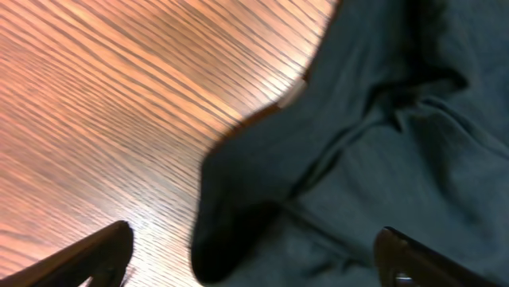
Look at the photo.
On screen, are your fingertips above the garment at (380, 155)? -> No.
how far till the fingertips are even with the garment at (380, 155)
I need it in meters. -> That'd be 0.104 meters.
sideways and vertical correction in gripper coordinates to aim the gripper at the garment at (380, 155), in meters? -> The in-plane displacement from the gripper axis to the garment at (380, 155) amounts to 0.097 meters to the right and 0.023 meters down.
